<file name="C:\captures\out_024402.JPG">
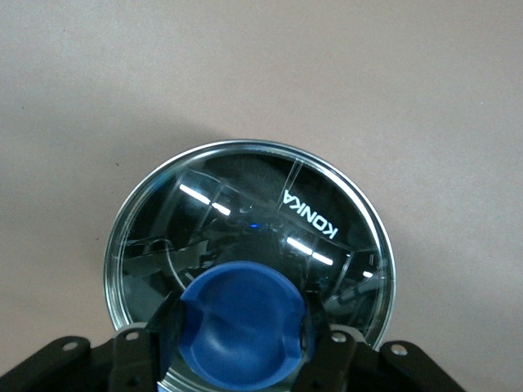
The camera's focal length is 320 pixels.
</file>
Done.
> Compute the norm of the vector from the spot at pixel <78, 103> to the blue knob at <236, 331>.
227 millimeters
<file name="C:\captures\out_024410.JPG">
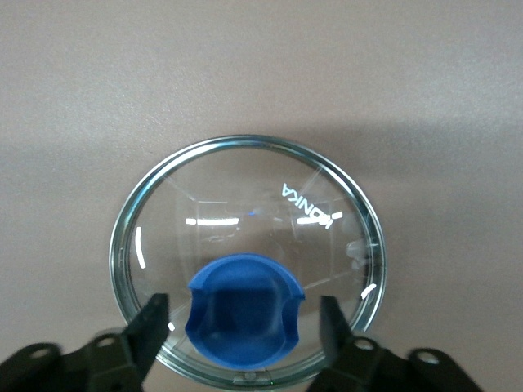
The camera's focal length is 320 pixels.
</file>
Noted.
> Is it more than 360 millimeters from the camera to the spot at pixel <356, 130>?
no
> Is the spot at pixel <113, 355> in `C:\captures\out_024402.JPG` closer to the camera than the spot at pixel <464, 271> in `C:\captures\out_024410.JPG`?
yes
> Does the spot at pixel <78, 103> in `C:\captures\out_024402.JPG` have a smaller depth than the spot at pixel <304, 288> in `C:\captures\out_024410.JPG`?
no
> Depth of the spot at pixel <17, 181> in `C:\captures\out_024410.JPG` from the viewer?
189 millimeters
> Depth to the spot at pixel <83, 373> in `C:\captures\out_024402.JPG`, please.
101 millimeters
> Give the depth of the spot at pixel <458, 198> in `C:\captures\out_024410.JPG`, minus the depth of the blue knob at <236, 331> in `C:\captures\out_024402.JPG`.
54 millimeters
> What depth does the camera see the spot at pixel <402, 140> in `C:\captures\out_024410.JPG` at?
186 millimeters
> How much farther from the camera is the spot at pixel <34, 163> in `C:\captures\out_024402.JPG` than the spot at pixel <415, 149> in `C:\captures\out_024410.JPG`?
76 millimeters
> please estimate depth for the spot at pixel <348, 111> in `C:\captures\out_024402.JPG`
251 millimeters
